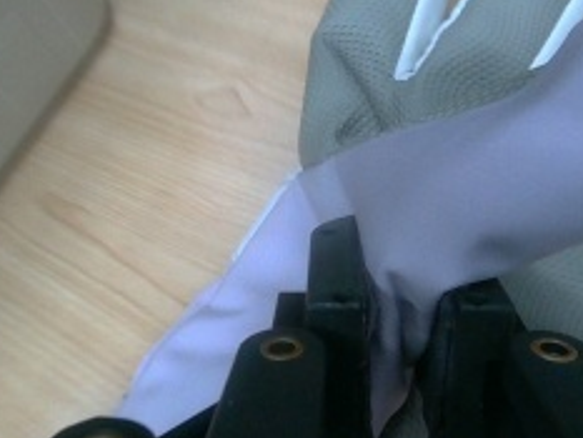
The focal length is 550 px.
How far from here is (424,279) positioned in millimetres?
75

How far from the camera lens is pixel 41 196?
189 millimetres

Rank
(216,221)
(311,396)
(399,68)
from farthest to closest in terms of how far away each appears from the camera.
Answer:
1. (216,221)
2. (399,68)
3. (311,396)

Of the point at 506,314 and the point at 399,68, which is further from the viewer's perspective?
the point at 399,68

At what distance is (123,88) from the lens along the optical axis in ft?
0.658

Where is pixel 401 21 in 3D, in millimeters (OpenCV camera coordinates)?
(25, -44, 121)

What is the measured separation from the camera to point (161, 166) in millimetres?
185

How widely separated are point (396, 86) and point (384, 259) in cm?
5.4

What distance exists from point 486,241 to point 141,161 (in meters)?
0.140

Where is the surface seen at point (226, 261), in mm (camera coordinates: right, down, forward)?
(-19, 13, 167)

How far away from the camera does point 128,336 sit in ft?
0.536

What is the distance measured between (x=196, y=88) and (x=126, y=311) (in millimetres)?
80

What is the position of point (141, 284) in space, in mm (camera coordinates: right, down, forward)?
(-45, 20, 169)

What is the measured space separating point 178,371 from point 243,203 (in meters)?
0.072

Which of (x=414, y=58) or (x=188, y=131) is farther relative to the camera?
(x=188, y=131)

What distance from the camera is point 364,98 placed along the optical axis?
123 mm

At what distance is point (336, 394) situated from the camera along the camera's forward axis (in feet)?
0.237

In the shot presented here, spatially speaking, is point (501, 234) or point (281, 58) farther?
point (281, 58)

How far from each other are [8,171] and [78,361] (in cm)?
7.5

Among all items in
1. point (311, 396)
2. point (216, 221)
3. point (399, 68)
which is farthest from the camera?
point (216, 221)

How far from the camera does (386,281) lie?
0.077 meters

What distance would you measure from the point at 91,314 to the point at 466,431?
0.419 ft

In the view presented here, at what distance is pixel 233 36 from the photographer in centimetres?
20.1
